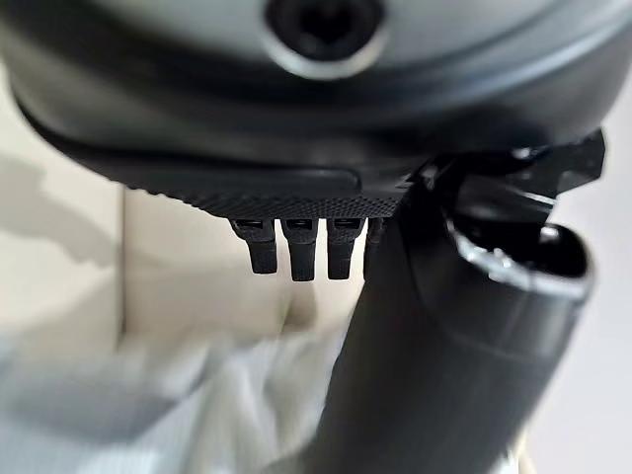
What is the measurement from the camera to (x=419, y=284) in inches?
2.37

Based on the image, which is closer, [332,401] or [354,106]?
[354,106]

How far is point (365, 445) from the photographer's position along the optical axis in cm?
7.7

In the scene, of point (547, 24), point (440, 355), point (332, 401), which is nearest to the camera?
point (547, 24)

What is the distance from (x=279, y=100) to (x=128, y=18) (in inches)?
0.84

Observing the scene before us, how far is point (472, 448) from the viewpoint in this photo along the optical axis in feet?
0.22

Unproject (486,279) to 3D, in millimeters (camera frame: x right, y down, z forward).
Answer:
(27, 5, 51)

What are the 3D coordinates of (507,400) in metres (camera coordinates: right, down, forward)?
(0.036, 0.031, 0.061)

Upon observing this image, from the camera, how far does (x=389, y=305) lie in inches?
2.68

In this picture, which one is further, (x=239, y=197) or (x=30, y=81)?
(x=239, y=197)

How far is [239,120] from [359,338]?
0.187 ft

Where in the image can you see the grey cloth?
(178, 395)

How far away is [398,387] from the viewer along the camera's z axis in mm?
69

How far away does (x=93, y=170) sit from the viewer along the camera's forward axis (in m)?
0.06

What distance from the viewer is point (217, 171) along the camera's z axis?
0.203 ft

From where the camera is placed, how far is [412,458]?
72 mm

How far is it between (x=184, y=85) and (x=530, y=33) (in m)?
0.05
